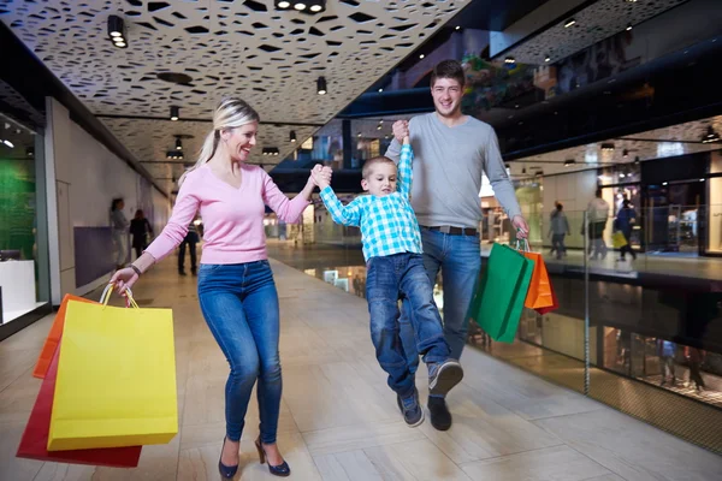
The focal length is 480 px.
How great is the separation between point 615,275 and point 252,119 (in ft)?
20.7

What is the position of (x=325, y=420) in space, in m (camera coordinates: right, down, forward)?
(-0.20, 1.01, 2.67)

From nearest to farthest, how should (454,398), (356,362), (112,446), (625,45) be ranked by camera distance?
(112,446)
(454,398)
(356,362)
(625,45)

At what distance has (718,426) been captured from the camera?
2754 mm

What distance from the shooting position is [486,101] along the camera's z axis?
14.0 metres

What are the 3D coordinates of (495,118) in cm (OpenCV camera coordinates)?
(413, -376, 1464)

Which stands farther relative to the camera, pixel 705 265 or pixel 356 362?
pixel 705 265

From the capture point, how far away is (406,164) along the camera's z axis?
7.77 feet

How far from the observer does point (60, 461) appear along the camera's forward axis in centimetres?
147

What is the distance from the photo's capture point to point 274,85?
6.85m

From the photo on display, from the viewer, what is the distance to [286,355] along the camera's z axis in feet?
13.5

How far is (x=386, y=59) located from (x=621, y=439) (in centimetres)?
481

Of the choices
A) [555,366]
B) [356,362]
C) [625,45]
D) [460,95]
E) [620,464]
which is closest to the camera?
[620,464]

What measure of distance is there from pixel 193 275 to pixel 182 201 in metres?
10.1

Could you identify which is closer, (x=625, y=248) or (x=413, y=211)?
(x=413, y=211)

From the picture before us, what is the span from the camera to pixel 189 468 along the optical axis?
84.1 inches

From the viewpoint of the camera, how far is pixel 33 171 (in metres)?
6.17

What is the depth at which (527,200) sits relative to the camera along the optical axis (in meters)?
22.5

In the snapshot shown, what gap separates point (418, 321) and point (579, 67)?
1138 centimetres

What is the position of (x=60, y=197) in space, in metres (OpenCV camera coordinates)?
(-4.27, -0.61, 6.76)

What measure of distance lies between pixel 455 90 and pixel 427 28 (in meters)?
2.89

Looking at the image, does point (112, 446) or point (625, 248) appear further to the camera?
point (625, 248)

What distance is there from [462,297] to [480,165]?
2.34 ft
